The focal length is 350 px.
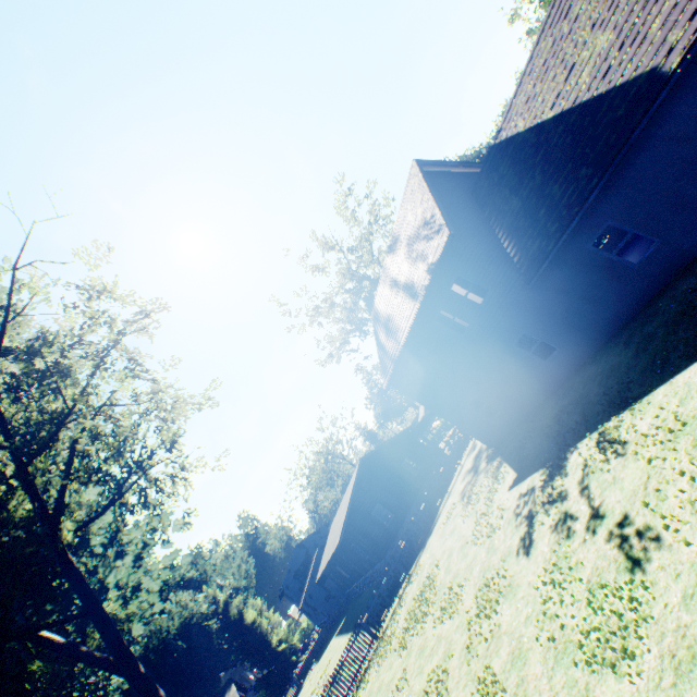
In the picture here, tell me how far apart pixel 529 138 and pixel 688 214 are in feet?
20.0

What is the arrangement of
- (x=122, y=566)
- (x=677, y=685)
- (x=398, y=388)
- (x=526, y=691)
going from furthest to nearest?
(x=398, y=388) → (x=122, y=566) → (x=526, y=691) → (x=677, y=685)

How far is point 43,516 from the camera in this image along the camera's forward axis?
10.1m

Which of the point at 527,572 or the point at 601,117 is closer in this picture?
the point at 527,572

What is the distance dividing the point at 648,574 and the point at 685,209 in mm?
9766

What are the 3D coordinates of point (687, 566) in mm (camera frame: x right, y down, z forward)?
(4757, 3062, 4887)

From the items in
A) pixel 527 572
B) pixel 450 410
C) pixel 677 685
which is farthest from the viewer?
pixel 450 410

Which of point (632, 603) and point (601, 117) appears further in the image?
point (601, 117)

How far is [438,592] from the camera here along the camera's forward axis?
45.9ft

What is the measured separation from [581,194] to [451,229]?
4.47m

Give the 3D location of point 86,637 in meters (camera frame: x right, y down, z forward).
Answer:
(-8.10, 8.95, 10.78)

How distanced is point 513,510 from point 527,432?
4572mm

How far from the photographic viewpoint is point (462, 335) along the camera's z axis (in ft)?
54.2

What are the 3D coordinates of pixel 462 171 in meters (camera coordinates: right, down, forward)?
(6.31, -9.81, 19.31)

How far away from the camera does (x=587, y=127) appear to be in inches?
419

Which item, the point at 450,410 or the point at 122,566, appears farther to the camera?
the point at 450,410

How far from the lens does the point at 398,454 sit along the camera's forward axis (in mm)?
31625

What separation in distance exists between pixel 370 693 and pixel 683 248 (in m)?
19.9

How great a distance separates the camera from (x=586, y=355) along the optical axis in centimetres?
1367

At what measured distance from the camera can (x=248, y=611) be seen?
4472 centimetres

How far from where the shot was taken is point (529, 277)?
13.0m

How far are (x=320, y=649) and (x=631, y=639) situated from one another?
1788 inches

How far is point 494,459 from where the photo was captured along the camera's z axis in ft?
58.5
